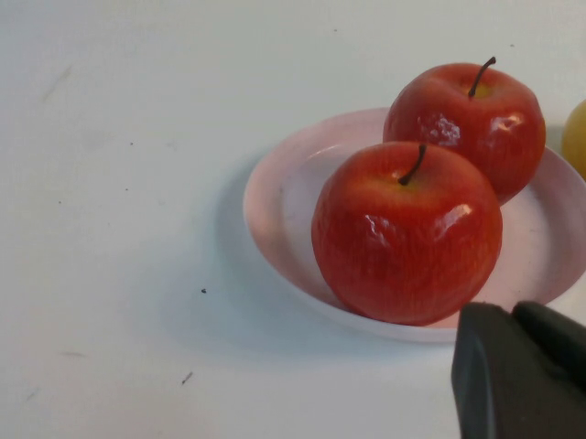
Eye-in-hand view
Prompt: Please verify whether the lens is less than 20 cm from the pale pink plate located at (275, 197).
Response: No

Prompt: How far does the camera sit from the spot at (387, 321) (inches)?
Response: Estimated at 9.6 in.

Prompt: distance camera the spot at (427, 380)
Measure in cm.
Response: Maybe 24.4 cm.

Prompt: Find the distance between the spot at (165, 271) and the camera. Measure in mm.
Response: Looks like 296 mm.

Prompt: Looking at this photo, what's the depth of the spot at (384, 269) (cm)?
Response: The camera is 22.0 cm from the spot at (384, 269).

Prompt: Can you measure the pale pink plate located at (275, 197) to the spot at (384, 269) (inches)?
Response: approx 4.9 in

